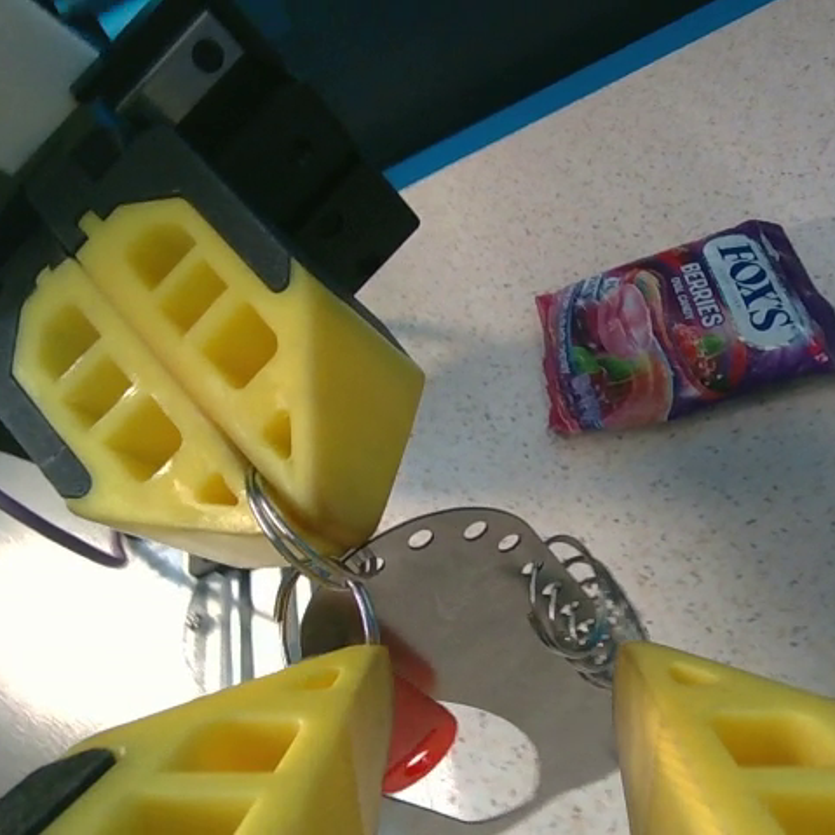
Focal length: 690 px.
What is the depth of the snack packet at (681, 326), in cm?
39.1
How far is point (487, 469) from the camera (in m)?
0.40
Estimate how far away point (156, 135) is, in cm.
11.0
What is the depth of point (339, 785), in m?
0.07
